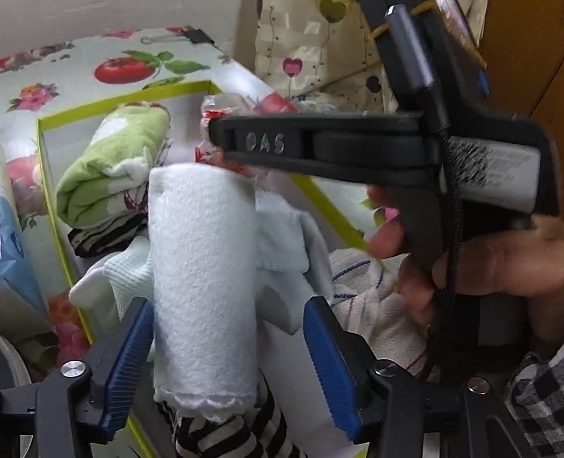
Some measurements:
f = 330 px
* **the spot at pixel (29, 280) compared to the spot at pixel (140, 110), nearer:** spot at pixel (29, 280)
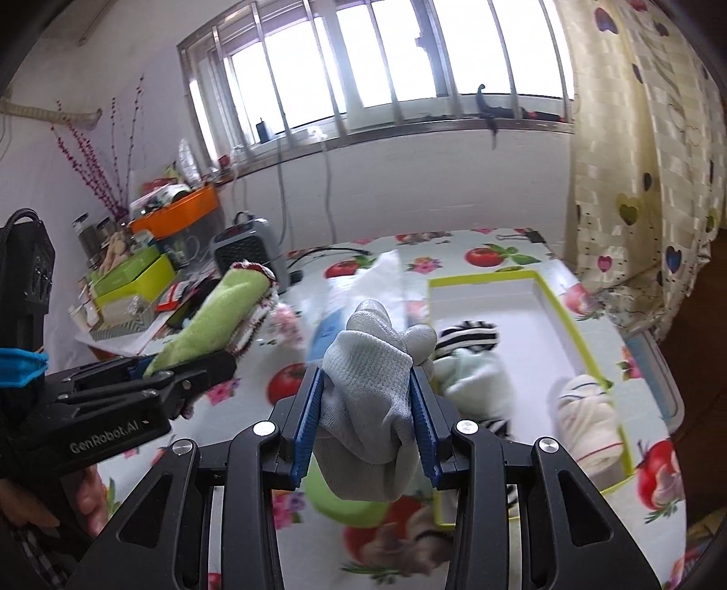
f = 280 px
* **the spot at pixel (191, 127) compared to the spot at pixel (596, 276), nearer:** spot at pixel (596, 276)
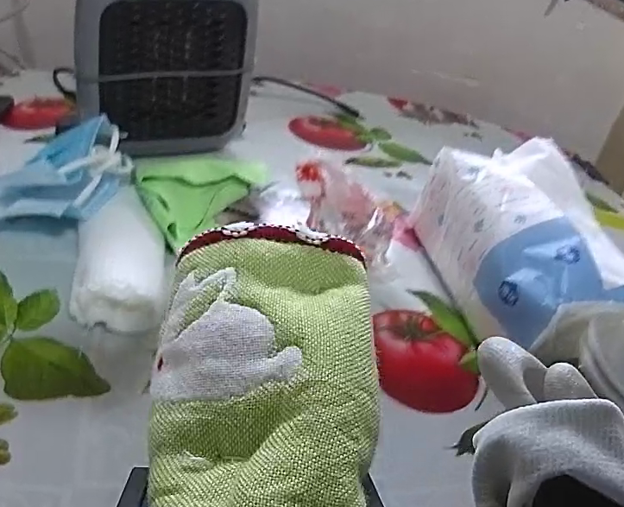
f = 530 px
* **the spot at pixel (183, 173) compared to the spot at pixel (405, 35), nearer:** spot at pixel (183, 173)
